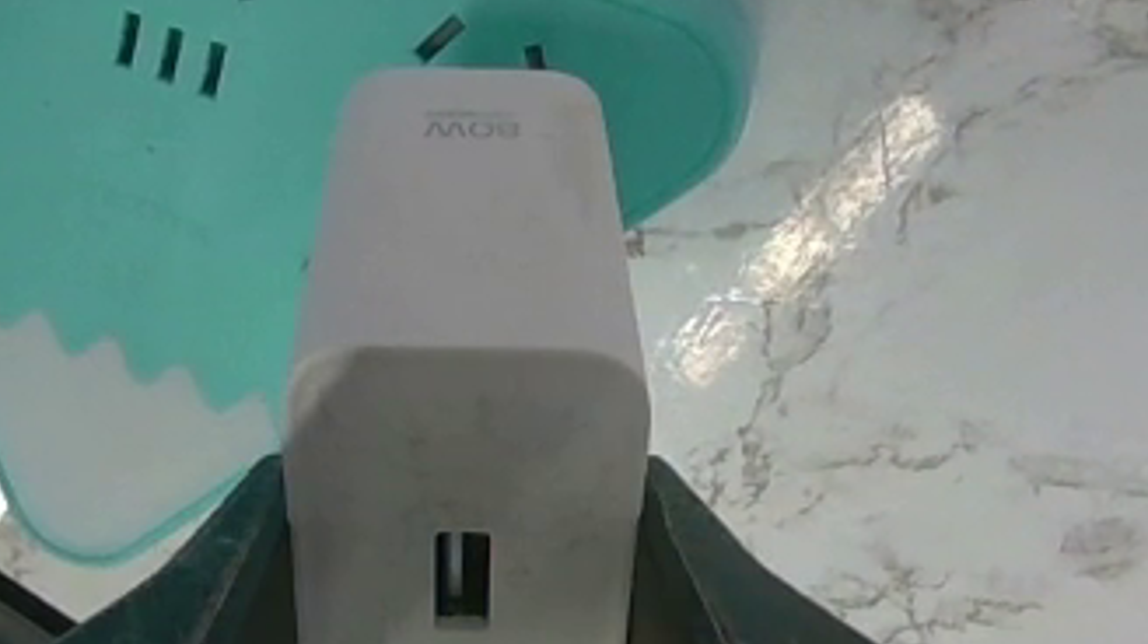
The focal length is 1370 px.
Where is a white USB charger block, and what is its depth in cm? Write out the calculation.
Pixel: (470, 365)
Opposite edges: (288, 418), (645, 418)
Apparent size = 645 - 288 = 357 px
Physical size ≈ 3.1 cm
Distance from the camera = focal length × physical size / apparent size = 1370 × 3.1 / 357 = 11.9 cm
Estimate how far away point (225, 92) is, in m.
0.18
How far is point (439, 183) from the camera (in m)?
0.14
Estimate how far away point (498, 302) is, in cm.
12.0
